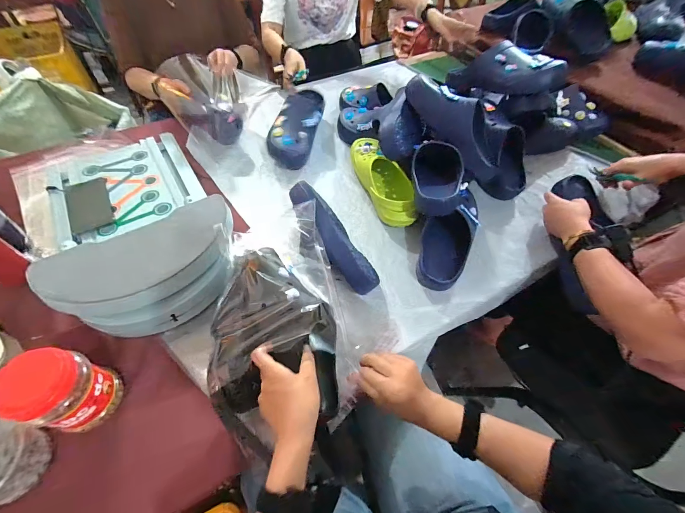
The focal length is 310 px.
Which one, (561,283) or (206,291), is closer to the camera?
(206,291)

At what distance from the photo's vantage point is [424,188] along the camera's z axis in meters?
0.636

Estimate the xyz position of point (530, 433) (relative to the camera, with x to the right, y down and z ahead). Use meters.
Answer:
(0.233, 0.219, 0.380)

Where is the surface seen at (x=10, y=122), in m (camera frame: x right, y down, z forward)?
(-1.070, -0.432, 0.988)

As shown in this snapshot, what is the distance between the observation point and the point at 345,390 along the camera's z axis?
0.527m

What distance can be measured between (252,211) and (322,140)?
30.5 centimetres

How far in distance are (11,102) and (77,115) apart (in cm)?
20.6

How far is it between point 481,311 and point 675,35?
1.014 meters

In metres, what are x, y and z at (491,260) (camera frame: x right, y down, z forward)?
(0.311, 0.009, 0.642)

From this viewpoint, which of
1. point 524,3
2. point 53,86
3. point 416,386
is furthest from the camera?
point 53,86

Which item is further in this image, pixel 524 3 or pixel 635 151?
pixel 524 3

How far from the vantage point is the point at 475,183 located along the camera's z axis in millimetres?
734

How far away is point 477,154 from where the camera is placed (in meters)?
0.709

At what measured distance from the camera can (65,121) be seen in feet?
3.880

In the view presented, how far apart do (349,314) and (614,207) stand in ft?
2.223

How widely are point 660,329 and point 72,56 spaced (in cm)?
260.8

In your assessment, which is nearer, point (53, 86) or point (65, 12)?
point (53, 86)

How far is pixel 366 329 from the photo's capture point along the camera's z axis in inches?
22.51

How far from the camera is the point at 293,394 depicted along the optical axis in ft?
1.255

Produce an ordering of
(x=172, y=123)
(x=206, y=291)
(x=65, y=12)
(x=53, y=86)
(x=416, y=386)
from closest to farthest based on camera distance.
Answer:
(x=416, y=386) < (x=206, y=291) < (x=172, y=123) < (x=53, y=86) < (x=65, y=12)

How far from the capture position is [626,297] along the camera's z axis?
0.473 metres

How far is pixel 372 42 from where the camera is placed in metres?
1.497

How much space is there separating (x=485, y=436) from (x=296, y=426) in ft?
0.789
